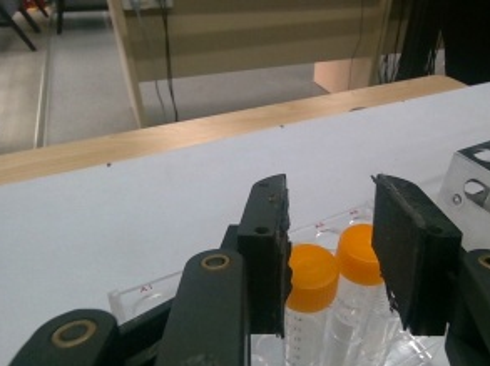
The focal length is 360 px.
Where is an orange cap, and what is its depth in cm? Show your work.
Position in the image: (313, 263)
Edges: (310, 310), (315, 245)
Size in the image = √((315 − 310)² + (310 − 245)²) = 65 px
True size ≈ 2.1 cm
Depth = focal length × true size / size in the image = 360 × 2.1 / 65 = 11.6 cm
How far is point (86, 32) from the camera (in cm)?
320.4
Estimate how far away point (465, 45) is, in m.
1.347
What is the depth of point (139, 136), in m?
0.454
